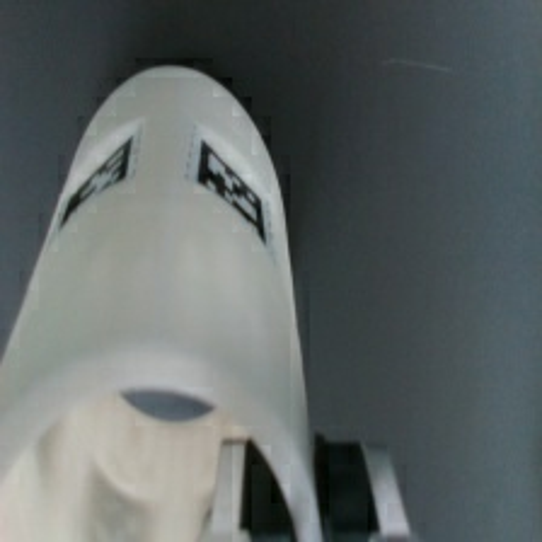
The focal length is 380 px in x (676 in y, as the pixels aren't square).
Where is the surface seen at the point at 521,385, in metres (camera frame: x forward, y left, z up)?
(0.174, -0.112, -0.030)

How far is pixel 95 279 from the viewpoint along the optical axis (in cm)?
6.4

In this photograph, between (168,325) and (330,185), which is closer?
(168,325)

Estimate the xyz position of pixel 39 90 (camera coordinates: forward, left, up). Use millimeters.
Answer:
(151, 93, 39)

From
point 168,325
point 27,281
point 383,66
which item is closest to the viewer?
point 168,325

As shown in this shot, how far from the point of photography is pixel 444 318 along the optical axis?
0.552 feet

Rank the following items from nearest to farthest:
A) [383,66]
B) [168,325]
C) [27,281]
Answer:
[168,325], [383,66], [27,281]

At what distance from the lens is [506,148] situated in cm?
15.3

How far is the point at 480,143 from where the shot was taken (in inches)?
6.01

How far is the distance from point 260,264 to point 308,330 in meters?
0.094

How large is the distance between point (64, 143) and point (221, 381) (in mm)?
127

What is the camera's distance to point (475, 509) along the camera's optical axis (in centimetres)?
18.8

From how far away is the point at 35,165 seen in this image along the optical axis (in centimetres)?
15.7

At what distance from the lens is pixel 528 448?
181mm

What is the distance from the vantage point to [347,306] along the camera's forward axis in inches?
6.60

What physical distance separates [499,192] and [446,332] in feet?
0.129

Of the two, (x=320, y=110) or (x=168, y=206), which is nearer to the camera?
(x=168, y=206)

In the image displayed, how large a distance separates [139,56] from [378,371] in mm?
126

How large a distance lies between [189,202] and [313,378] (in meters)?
0.112

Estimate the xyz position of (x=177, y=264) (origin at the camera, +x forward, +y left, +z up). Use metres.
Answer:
(0.066, 0.017, 0.000)

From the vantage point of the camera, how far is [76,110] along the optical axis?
152 mm

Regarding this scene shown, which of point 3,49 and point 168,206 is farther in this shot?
point 3,49
